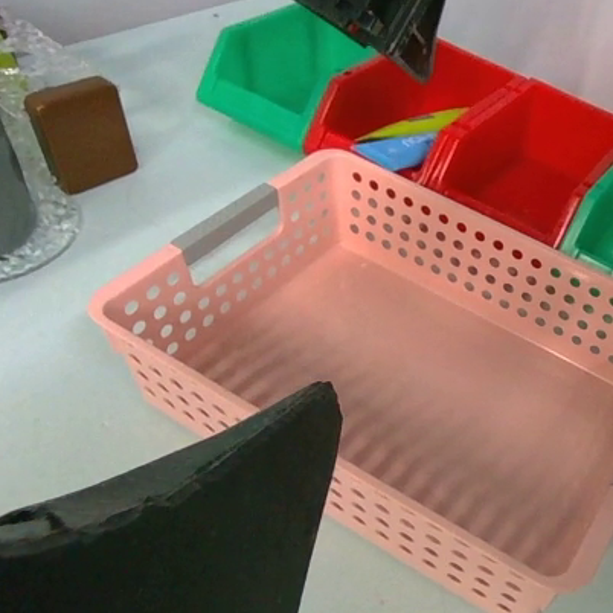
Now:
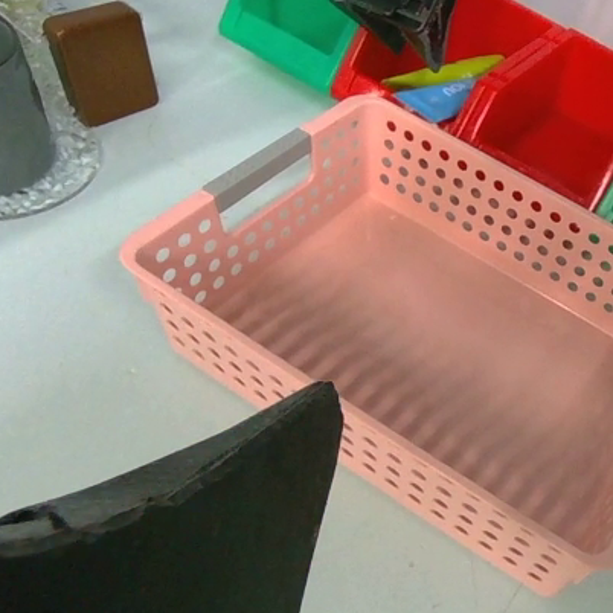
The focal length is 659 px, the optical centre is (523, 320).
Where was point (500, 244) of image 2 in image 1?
[468, 285]
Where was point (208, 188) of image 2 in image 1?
[175, 242]
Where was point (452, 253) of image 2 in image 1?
[422, 296]
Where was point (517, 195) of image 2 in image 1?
[480, 236]
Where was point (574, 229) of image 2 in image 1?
[536, 265]
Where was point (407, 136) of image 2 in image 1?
[373, 186]
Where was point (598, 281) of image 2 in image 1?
[564, 314]
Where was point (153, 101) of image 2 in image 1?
[132, 168]
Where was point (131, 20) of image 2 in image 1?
[109, 93]
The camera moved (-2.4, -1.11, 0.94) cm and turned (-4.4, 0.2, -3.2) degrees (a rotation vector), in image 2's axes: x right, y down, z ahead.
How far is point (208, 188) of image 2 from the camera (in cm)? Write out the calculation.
In image 1: (175, 242)
Lens distortion: small
Without the rotation = (175, 242) rotated by (4.4, -0.2, 3.2) degrees = (174, 170)
Parallax in x = 174 - 208 = -34 px
Pixels from centre = 174 - 523 = -349 px
Depth = (focal length · move right - pixels from centre · move ahead) / parallax = (659 · (-2.4) - (-349) · 0.94) / (-34) = (-1581.6 - (-328.06)) / (-34) = -1253.54 / (-34) = 36.9 cm
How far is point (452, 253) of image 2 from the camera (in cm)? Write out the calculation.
In image 1: (422, 296)
Lens distortion: small
Without the rotation = (422, 296) rotated by (4.4, -0.2, 3.2) degrees = (422, 239)
Parallax in x = 422 - 452 = -30 px
Pixels from centre = 422 - 523 = -101 px
Depth = (focal length · move right - pixels from centre · move ahead) / parallax = (659 · (-2.4) - (-101) · 0.94) / (-30) = (-1581.6 - (-94.94)) / (-30) = -1486.66 / (-30) = 49.6 cm
